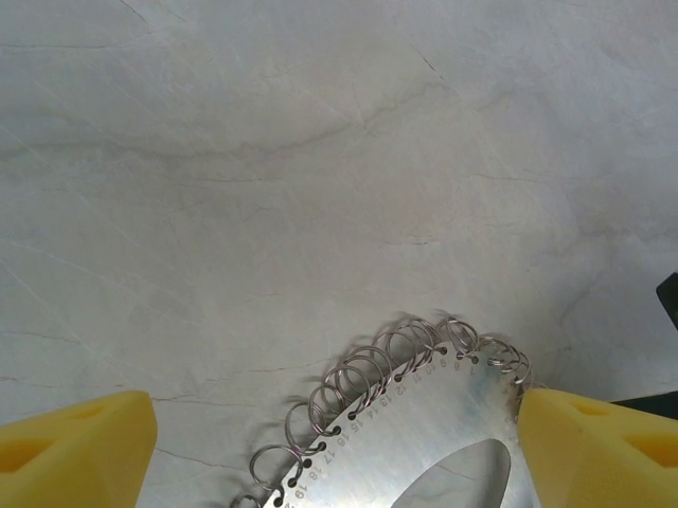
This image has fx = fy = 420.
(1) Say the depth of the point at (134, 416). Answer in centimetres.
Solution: I'd say 8.5 cm.
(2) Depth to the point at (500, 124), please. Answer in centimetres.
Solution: The camera is 27.3 cm from the point at (500, 124).
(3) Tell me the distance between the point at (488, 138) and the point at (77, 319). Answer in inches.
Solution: 9.8 in
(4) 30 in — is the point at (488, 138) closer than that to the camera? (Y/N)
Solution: Y.
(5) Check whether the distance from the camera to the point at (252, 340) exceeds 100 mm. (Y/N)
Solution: Y.
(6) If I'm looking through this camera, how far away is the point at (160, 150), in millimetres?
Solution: Around 187 mm.
